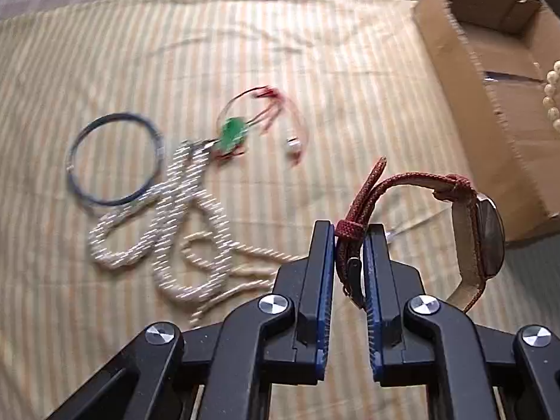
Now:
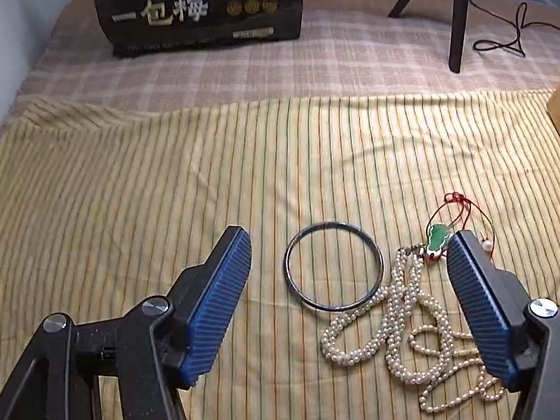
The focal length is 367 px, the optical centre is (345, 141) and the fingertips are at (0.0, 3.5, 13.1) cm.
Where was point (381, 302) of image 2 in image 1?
[156, 200]
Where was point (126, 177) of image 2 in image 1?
out of view
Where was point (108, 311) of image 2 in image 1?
out of view
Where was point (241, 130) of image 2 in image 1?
[66, 30]
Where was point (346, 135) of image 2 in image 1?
[161, 29]
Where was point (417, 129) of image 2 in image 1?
[240, 23]
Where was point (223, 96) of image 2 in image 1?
[62, 1]
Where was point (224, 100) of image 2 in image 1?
[61, 4]
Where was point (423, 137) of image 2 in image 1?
[244, 31]
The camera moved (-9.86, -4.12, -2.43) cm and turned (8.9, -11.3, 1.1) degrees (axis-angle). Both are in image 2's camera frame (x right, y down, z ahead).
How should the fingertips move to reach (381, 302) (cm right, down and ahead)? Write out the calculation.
Same point in image 1: (156, 200)
Lens distortion: too large to triangulate
Estimated depth ≈ 23.8 cm
Right of the camera ≈ 2.5 cm
Down from the camera ≈ 11.3 cm
Offset = (right, down, depth) - fingertips = (2.5, 11.3, 23.8) - (0.0, 3.5, 13.1) = (2.5, 7.8, 10.7) cm
Between the fingers? no
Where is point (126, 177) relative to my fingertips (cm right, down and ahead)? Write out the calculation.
Same point in image 1: out of view, so can't triangulate
Estimated depth ≈ 26.5 cm
Right of the camera ≈ -18.3 cm
Down from the camera ≈ 3.0 cm
Offset = (right, down, depth) - fingertips = (-18.3, 3.0, 26.5) - (0.0, 3.5, 13.1) = (-18.3, -0.5, 13.4) cm
Between the fingers? no
